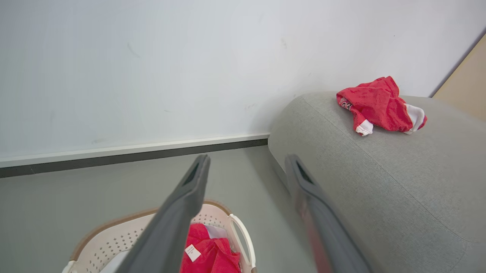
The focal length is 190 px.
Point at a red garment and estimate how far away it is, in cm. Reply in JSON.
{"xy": [372, 101], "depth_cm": 42.9}
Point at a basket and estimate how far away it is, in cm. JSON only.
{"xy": [112, 239], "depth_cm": 35.7}
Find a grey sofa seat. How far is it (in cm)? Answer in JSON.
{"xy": [402, 181], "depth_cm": 35.9}
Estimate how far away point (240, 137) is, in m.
0.773
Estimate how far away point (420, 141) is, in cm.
43.3
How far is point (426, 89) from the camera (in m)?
1.186
